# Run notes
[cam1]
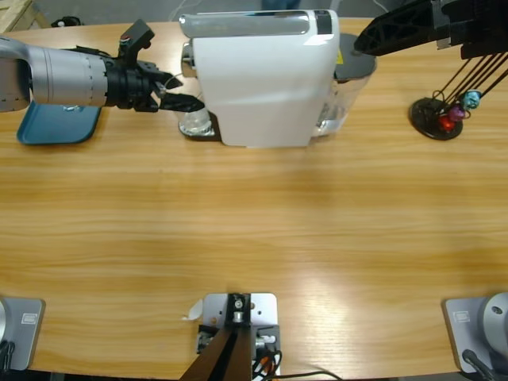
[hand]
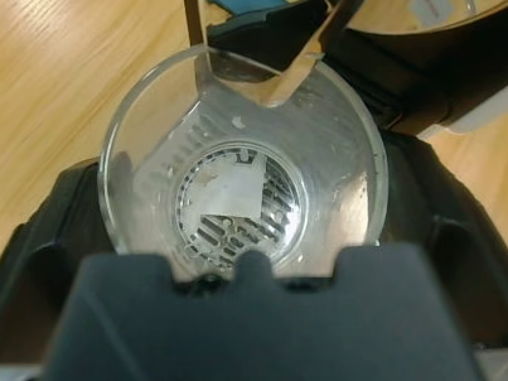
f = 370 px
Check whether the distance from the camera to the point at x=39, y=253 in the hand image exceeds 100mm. No.
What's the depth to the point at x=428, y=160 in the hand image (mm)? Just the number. 96
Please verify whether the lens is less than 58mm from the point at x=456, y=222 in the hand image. No.
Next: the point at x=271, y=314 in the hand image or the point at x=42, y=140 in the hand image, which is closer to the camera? point at x=271, y=314 in the hand image
